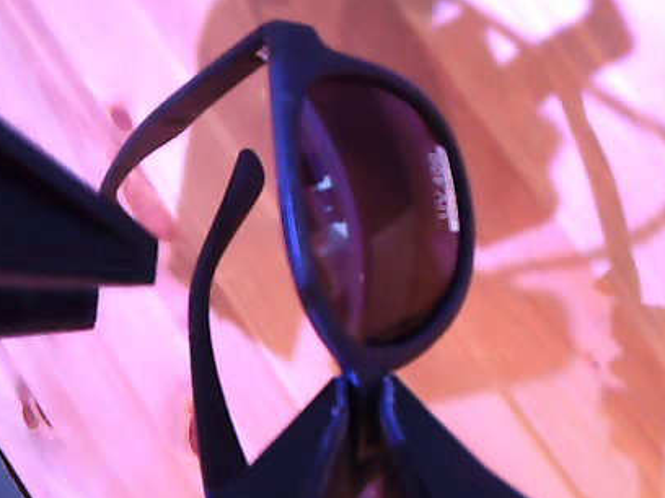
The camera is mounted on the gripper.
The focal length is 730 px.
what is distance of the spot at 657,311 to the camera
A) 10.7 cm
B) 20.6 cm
B

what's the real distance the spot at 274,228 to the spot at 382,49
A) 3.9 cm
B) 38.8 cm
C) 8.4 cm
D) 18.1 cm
C

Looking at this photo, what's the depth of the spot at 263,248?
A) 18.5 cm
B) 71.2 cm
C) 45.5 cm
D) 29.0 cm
D

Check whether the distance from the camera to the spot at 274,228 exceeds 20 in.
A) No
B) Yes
A

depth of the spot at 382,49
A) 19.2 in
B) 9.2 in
B

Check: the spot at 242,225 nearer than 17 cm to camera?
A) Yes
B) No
B

